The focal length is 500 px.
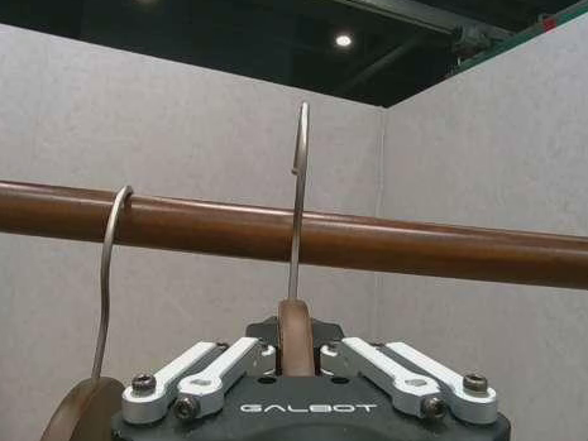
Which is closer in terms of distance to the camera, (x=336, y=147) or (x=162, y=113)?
(x=162, y=113)

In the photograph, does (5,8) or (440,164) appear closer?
(440,164)

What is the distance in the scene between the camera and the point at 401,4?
410.1cm

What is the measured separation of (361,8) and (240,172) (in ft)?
8.271

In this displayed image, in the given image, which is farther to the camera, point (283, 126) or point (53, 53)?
point (283, 126)

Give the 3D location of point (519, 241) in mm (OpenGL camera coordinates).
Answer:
(86, -8, -195)

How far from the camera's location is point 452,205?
6.282 feet

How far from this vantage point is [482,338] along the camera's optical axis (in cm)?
168.3

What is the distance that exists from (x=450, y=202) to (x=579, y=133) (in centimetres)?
57.3

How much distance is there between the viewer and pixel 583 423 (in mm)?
1301

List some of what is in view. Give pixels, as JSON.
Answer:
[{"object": "wooden hanger", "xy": [295, 336]}, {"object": "metal hook", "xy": [299, 197]}]

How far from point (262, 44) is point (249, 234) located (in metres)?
5.727

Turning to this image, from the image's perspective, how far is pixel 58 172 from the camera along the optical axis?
187.6cm

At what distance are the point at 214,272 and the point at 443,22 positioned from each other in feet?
10.914

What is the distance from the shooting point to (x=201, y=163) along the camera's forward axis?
209.4cm

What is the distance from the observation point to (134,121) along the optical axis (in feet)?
6.574

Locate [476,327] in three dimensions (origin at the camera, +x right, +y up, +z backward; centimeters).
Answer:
(61.8, -36.6, -171.5)

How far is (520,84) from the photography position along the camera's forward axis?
1652 mm
